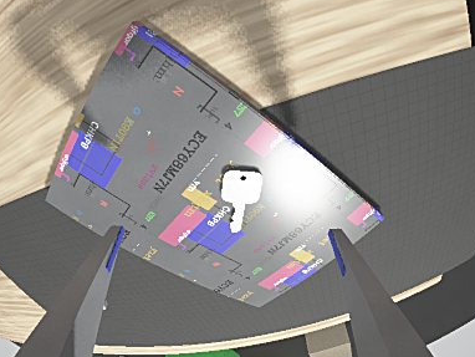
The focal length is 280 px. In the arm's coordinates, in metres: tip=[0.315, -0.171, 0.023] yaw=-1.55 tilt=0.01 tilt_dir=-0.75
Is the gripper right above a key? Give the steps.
Key: pixel (240, 192)
Where the gripper would land: (226, 187)
Gap right in the image ≈ 0.009 m
Gap up in the image ≈ -0.003 m
Image right, in the arm's axes = (cos(yaw), sin(yaw)) = (cos(-1.55), sin(-1.55)) = (0.021, -1.000)
Image up, in the arm's axes = (-sin(yaw), cos(yaw)) = (1.000, 0.021)
Move = gap right · image right + gap up · image up = 0.009 · (0.021, -1.000) + (-0.003) · (1.000, 0.021) = (-0.003, -0.009) m
New position = tip + move = (0.315, -0.171) + (-0.003, -0.009) = (0.312, -0.180) m
Length of the move = √((-0.003)² + (-0.009)²) = 0.009 m
Lined up (within 0.02 m)? 0.009 < 0.02, so yes
